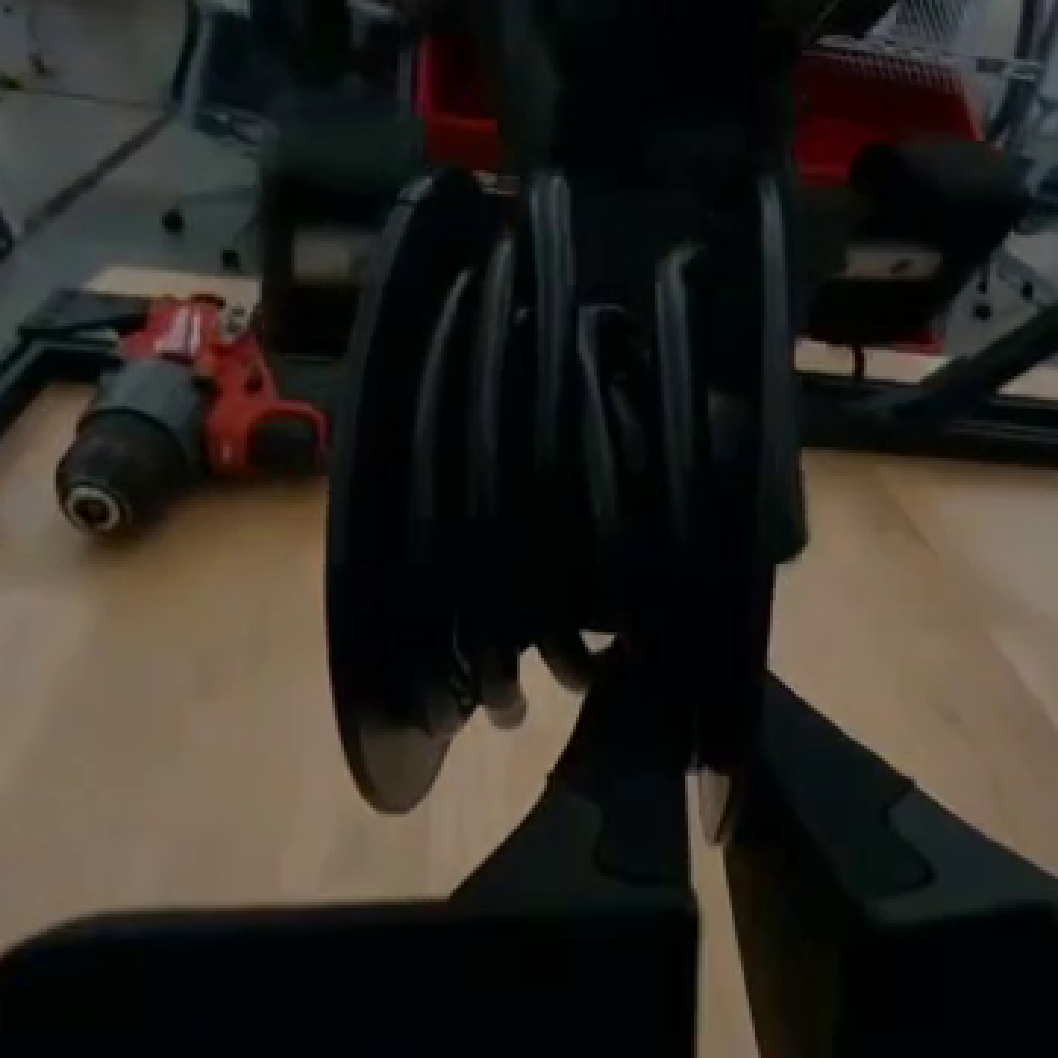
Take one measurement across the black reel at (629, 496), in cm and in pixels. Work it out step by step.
Real span ≈ 4.5 cm
Edges: (333, 488), (800, 501)
Span in the image = sqrt((800 - 333)^2 + (501 - 488)^2) = 467 px
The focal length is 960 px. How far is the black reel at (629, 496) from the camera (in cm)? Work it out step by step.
Distance = focal length * real span / span in the image = 960 * 4.5 / 467 = 9.3 cm
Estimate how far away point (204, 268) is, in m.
2.708
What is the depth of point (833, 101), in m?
1.809
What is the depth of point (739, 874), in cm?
8.8
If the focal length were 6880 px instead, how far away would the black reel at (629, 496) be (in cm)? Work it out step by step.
Distance = focal length * real span / span in the image = 6880 * 4.5 / 467 = 66.3 cm
